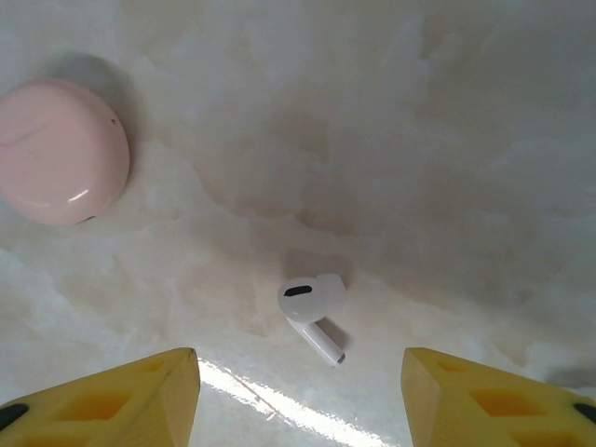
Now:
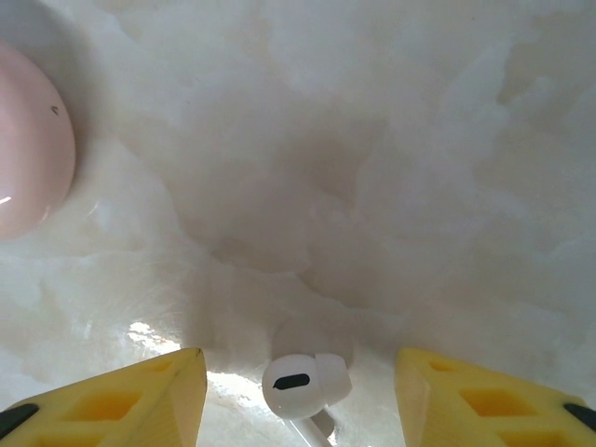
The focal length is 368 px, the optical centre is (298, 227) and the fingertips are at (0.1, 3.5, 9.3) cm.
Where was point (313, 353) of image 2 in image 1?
[316, 274]
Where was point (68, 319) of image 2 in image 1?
[134, 279]
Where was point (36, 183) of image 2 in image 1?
[105, 174]
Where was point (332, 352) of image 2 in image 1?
[331, 272]
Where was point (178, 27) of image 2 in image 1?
[189, 54]
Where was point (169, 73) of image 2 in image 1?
[186, 86]
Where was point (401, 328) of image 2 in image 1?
[382, 246]
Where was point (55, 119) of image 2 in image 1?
[114, 127]
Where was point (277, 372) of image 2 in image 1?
[287, 286]
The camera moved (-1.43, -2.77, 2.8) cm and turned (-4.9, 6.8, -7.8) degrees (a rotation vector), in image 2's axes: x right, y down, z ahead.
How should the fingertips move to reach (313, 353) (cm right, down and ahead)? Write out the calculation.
Same point in image 1: (316, 274)
Lens distortion: small
Without the rotation = (316, 274) rotated by (4.9, -6.8, 7.8) degrees = (268, 241)
Parallax in y = 241 - 353 = -112 px
Pixels from centre = 241 - 227 = 14 px
Depth = (focal length * move down - pixels from centre * move ahead) / parallax = (368 * (-2.77) - 14 * 2.8) / (-112) = (-1019.36 - 39.2) / (-112) = -1058.56 / (-112) = 9.5 cm
Right of the camera = (x - centre x) * depth / focal length = (313 - 298) * 9.5 / 368 = 0.4 cm
Down from the camera = (y - centre y) * depth / focal length = (353 - 227) * 9.5 / 368 = 3.3 cm
From the fingertips = (right, down, depth) - fingertips = (0.4, 3.3, 9.5) - (0.1, 3.5, 9.3) = (0.3, -0.2, 0.2) cm
Between the fingers? yes
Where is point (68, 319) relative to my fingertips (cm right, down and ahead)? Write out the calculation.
Same point in image 1: (134, 279)
Lens distortion: small
Without the rotation = (134, 279) rotated by (4.9, -6.8, 7.8) degrees = (76, 223)
Parallax in y = 223 - 319 = -96 px
Pixels from centre = 223 - 227 = -4 px
Depth = (focal length * move down - pixels from centre * move ahead) / parallax = (368 * (-2.77) - (-4) * 2.8) / (-96) = (-1019.36 - (-11.2)) / (-96) = -1008.16 / (-96) = 10.5 cm
Right of the camera ≈ -6.7 cm
Down from the camera ≈ 2.7 cm
From the fingertips = (right, down, depth) - fingertips = (-6.7, 2.7, 10.5) - (0.1, 3.5, 9.3) = (-6.8, -0.8, 1.2) cm
Between the fingers? no
